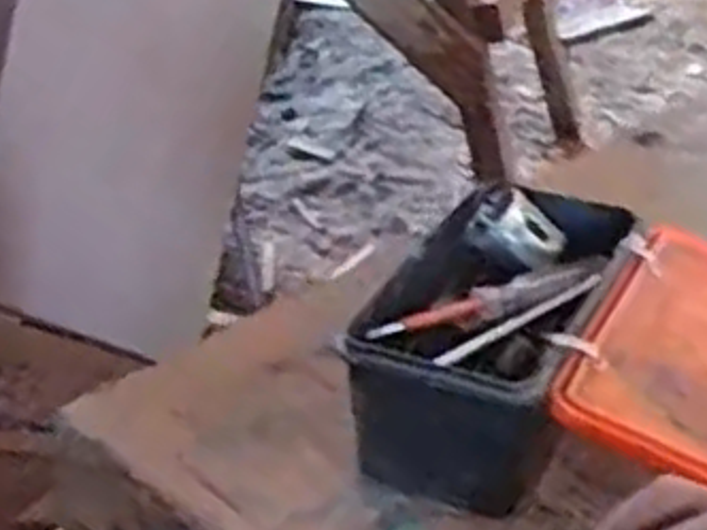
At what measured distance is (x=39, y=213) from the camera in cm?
179.1

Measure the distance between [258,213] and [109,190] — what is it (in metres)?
0.51

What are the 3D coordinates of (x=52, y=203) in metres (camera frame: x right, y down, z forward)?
(-0.396, -0.082, 1.759)

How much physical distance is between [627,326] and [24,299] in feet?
4.78

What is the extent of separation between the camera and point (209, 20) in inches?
65.78

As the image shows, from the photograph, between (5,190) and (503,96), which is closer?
(5,190)

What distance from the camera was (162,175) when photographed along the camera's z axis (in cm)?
179.7

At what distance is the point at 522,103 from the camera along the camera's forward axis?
8.807 feet

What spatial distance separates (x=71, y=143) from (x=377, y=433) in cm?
133.3

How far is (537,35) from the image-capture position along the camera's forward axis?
2482 millimetres

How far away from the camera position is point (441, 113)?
2.70m

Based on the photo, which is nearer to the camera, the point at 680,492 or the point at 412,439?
the point at 680,492

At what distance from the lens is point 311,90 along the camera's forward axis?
9.035ft

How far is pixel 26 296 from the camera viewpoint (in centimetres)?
182.4

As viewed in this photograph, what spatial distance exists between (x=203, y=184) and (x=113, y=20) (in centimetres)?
28.7

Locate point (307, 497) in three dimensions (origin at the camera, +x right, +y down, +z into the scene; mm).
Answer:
(-16, 84, 477)

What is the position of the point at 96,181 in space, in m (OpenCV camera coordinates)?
(-0.335, -0.109, 1.746)

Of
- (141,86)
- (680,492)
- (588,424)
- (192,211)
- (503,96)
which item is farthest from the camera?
(503,96)

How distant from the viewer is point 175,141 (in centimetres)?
176.6

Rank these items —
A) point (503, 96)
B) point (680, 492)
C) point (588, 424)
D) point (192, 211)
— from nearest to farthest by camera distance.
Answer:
point (680, 492) → point (588, 424) → point (192, 211) → point (503, 96)

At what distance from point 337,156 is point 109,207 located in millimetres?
741

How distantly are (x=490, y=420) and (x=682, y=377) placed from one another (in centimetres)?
7.2

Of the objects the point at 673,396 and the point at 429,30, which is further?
the point at 429,30
